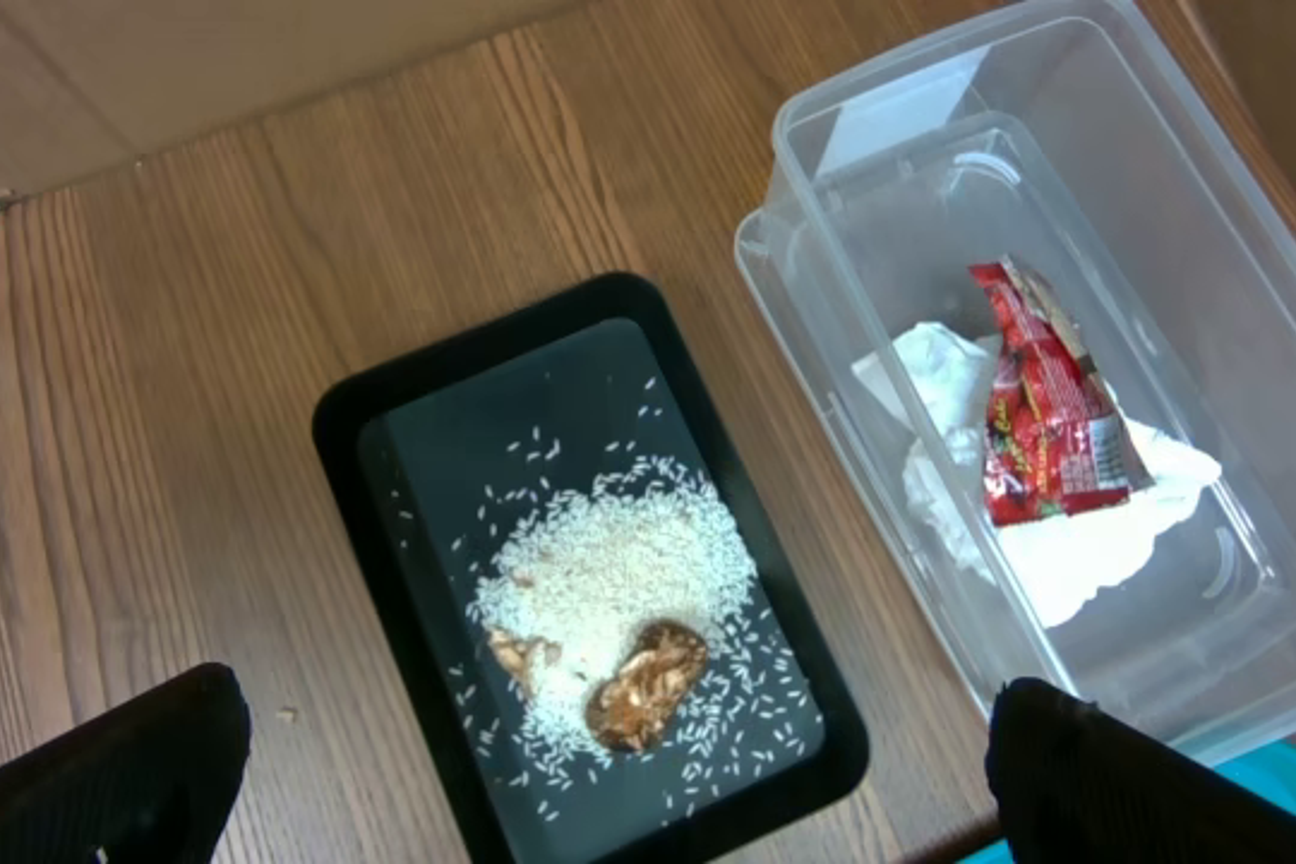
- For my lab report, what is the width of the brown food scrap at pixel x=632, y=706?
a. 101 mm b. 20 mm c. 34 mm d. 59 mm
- c
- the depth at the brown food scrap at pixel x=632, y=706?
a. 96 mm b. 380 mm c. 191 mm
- b
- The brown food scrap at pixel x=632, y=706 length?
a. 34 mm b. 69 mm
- b
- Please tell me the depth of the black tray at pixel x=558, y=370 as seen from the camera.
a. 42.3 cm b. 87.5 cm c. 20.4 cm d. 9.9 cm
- a
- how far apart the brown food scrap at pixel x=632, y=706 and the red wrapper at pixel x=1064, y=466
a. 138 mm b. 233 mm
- b
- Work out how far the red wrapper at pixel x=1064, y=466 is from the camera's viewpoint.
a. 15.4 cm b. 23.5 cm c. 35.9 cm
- c
